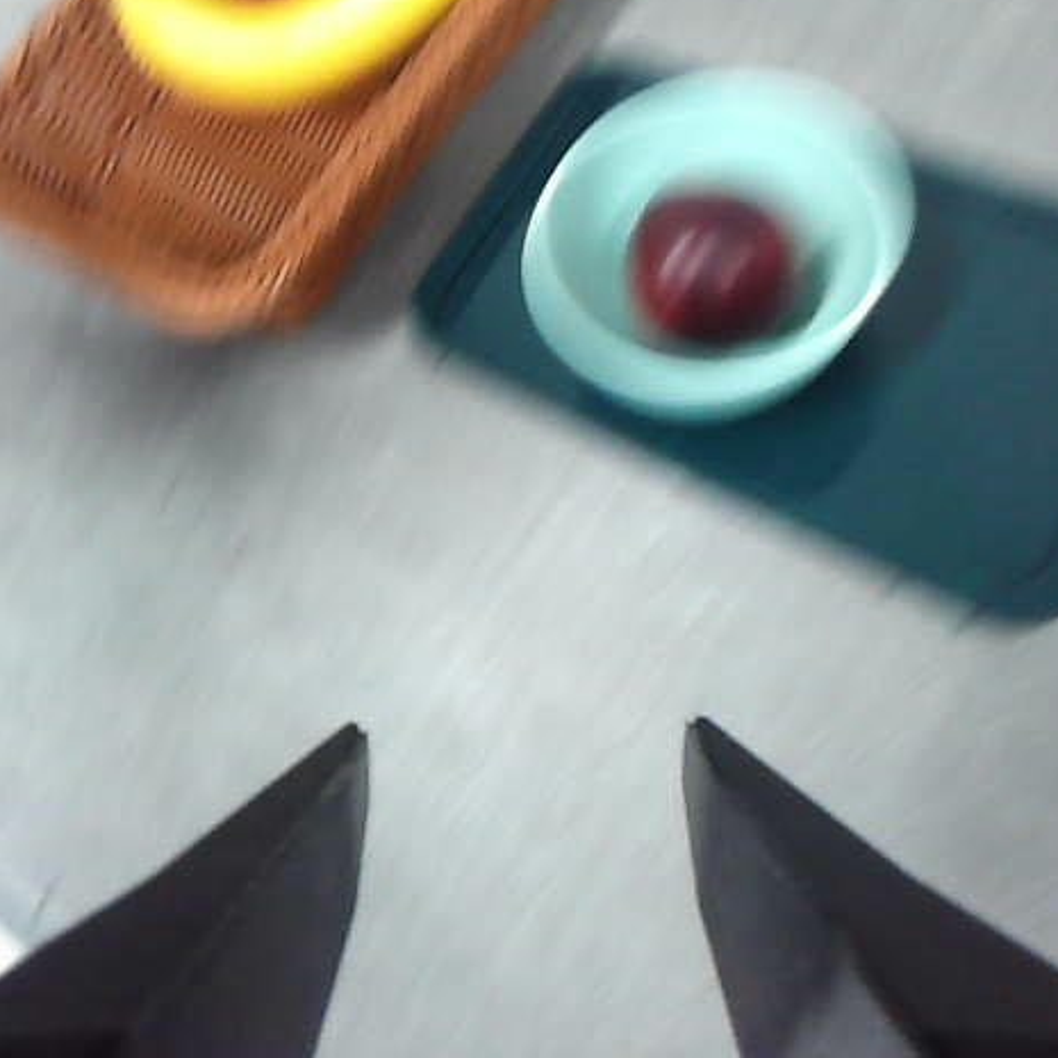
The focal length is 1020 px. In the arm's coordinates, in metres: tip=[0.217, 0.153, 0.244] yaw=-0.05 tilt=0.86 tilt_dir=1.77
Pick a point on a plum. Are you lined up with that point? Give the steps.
Plum: pixel (708, 267)
Going straight down, the gripper lands at: (712, 916)
Gap right in the image ~ 0.019 m
Gap up in the image ~ 0.194 m
Image right, in the arm's axes = (cos(yaw), sin(yaw)) = (cos(-0.05), sin(-0.05)) = (0.999, -0.050)
Image up, in the arm's axes = (-sin(yaw), cos(yaw)) = (0.050, 0.999)
Move = gap right * image right + gap up * image up = 0.019 * (0.999, -0.050) + 0.194 * (0.050, 0.999) = (0.029, 0.193) m
New position = tip + move = (0.217, 0.153) + (0.029, 0.193) = (0.246, 0.346) m
Distance to move = sqrt(0.029**2 + 0.193**2) = 0.195 m
Lined up (within 0.02 m)? 0.195 >= 0.02, so no
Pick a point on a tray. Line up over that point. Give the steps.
Tray: pixel (1050, 422)
Going straight down, the gripper lands at: (712, 916)
Gap right in the image ~ 0.124 m
Gap up in the image ~ 0.152 m
Image right, in the arm's axes = (cos(yaw), sin(yaw)) = (cos(-0.05), sin(-0.05)) = (0.999, -0.050)
Image up, in the arm's axes = (-sin(yaw), cos(yaw)) = (0.050, 0.999)
Move = gap right * image right + gap up * image up = 0.124 * (0.999, -0.050) + 0.152 * (0.050, 0.999) = (0.131, 0.146) m
New position = tip + move = (0.217, 0.153) + (0.131, 0.146) = (0.348, 0.299) m
Distance to move = sqrt(0.131**2 + 0.146**2) = 0.196 m
Lined up before the move (within 0.02 m)? 0.196 >= 0.02, so no
